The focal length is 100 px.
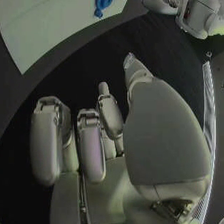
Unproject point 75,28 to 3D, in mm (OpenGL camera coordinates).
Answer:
(-106, 175, -217)

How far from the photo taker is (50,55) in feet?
0.73

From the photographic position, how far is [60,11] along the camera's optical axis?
139mm

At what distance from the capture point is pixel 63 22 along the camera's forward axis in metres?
0.17

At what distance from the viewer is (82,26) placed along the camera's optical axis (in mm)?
228

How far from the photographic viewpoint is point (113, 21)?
352mm

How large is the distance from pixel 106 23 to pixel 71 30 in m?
0.19

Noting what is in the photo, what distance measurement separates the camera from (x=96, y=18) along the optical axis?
0.811 feet

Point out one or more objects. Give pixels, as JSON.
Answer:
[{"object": "board", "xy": [27, 14]}]

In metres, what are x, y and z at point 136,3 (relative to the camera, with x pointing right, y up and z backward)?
(0.098, 0.428, -0.346)

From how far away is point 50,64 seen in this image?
0.25 m

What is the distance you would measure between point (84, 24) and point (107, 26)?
172 mm

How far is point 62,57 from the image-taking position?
273 mm
